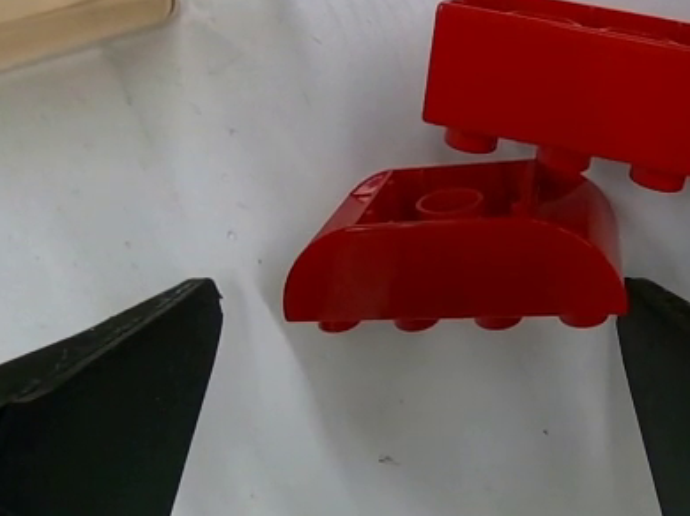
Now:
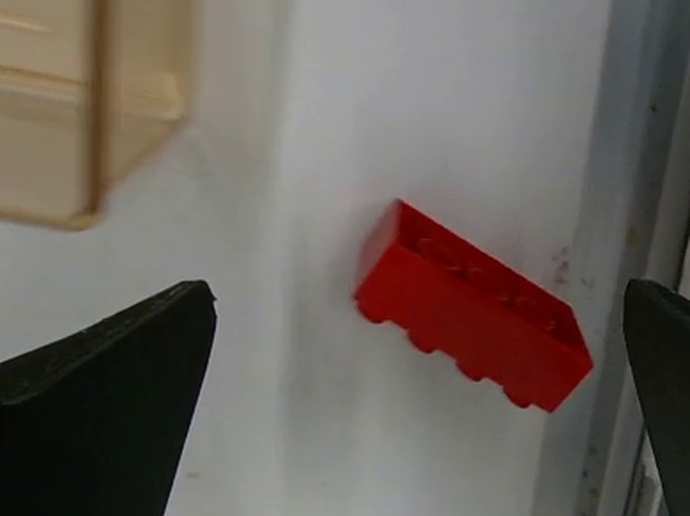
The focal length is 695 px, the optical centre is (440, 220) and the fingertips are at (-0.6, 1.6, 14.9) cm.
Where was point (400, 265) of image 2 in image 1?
[473, 33]
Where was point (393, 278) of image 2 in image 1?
[473, 62]
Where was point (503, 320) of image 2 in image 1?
[681, 72]
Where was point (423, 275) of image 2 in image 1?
[523, 44]
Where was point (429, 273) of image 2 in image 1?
[529, 36]
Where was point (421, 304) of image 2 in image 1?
[538, 93]
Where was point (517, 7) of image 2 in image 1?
out of view
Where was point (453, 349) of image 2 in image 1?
[618, 149]
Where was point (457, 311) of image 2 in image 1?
[594, 82]
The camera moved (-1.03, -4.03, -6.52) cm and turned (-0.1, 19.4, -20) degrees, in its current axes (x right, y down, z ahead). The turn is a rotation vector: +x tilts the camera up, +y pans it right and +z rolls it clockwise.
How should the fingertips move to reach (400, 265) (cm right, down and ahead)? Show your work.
In image 1: (473, 33)
Lens distortion: small
Without the rotation = (473, 33) rotated by (0.1, -19.4, 20) degrees = (302, 8)
Parallax in y = 8 - 265 = -257 px
Pixels from centre = 8 - 220 = -212 px
Depth = (focal length · move down - pixels from centre · move ahead) / parallax = (695 · (-4.03) - (-212) · (-6.52)) / (-257) = (-2800.85 - 1382.24) / (-257) = -4183.09 / (-257) = 16.3 cm
Right of the camera = (x - centre x) · depth / focal length = (400 - 440) · 16.3 / 695 = -0.9 cm
Down from the camera = (y - centre y) · depth / focal length = (265 - 220) · 16.3 / 695 = 1.1 cm
Offset = (right, down, depth) - fingertips = (-0.9, 1.1, 16.3) - (-0.6, 1.6, 14.9) = (-0.3, -0.5, 1.4) cm
Would the fingertips close on that exact spot? maybe
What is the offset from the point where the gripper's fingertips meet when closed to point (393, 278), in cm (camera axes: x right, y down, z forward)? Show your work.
In image 1: (473, 62)
Lens distortion: small
Without the rotation = (473, 62) rotated by (0.1, -19.4, 20) degrees = (292, 36)
Parallax in y = 36 - 278 = -242 px
Pixels from centre = 36 - 220 = -184 px
Depth = (focal length · move down - pixels from centre · move ahead) / parallax = (695 · (-4.03) - (-184) · (-6.52)) / (-242) = (-2800.85 - 1199.68) / (-242) = -4000.53 / (-242) = 16.5 cm
Right of the camera = (x - centre x) · depth / focal length = (393 - 440) · 16.5 / 695 = -1.1 cm
Down from the camera = (y - centre y) · depth / focal length = (278 - 220) · 16.5 / 695 = 1.4 cm
Offset = (right, down, depth) - fingertips = (-1.1, 1.4, 16.5) - (-0.6, 1.6, 14.9) = (-0.5, -0.2, 1.6) cm
Would the fingertips close on that exact spot? maybe
